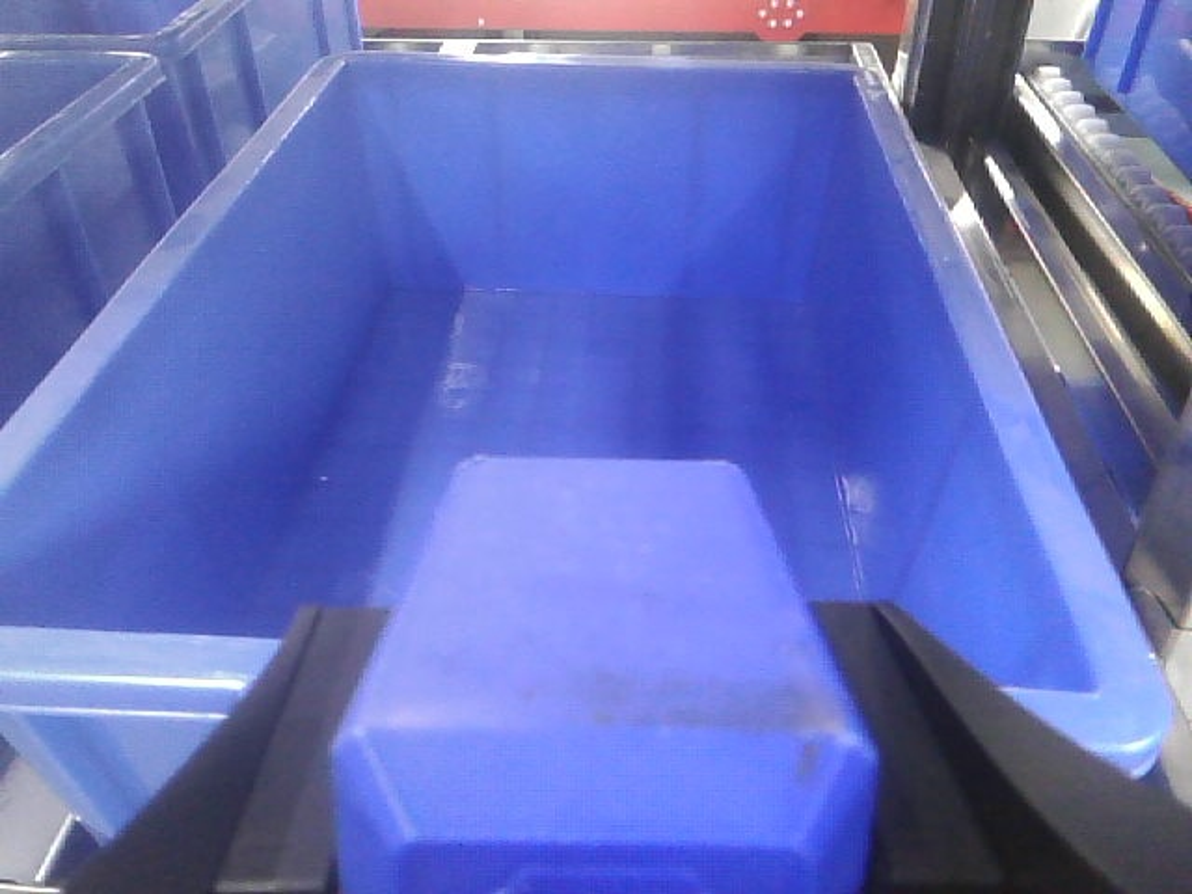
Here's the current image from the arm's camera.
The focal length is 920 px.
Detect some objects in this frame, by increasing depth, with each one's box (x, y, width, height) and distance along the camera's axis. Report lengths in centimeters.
1. large blue plastic bin: [0, 52, 175, 373], 53.3 cm
2. large blue plastic bin: [0, 54, 1170, 719], 66.6 cm
3. large blue plastic bin: [1086, 0, 106, 177], 91.5 cm

